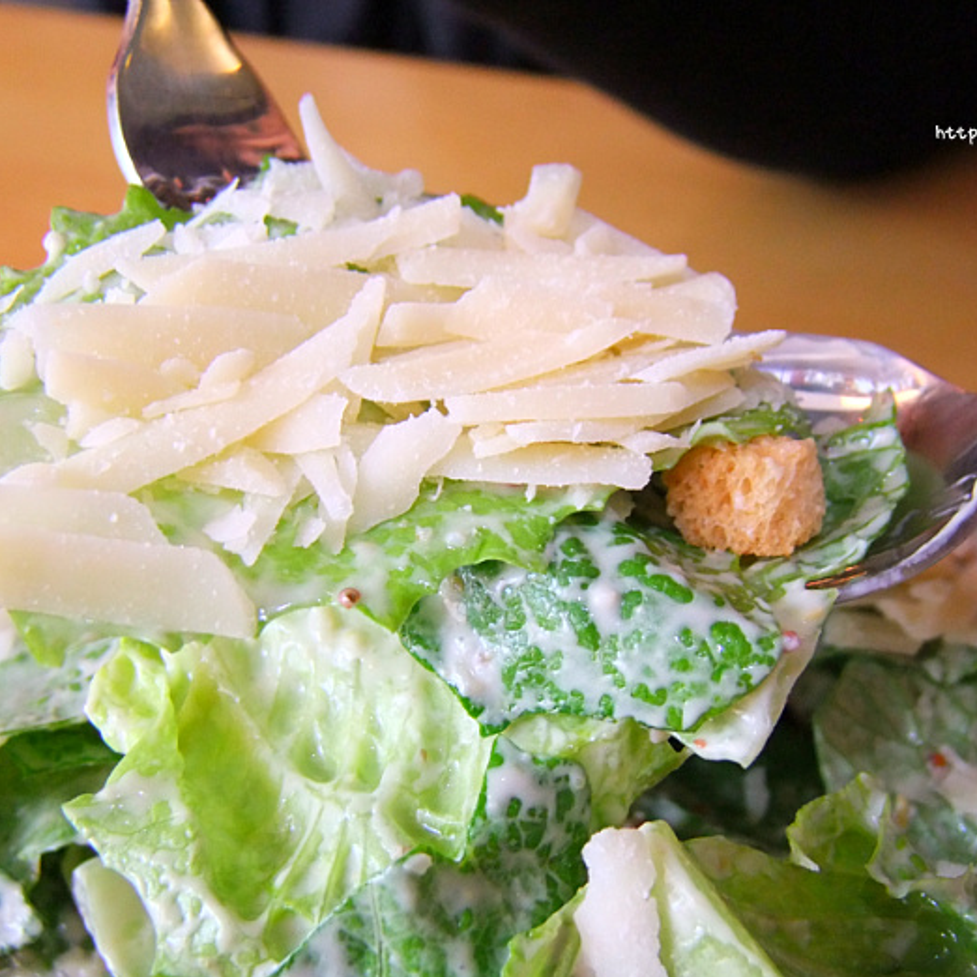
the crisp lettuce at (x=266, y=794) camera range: 19.9 cm
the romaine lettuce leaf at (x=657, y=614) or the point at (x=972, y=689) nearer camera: The romaine lettuce leaf at (x=657, y=614)
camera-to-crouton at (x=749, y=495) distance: 18.1 cm
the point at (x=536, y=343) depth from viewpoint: 17.9 cm
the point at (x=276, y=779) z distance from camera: 19.9 cm
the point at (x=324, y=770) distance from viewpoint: 19.7 cm
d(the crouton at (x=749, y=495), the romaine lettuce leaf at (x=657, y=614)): 1.8 cm
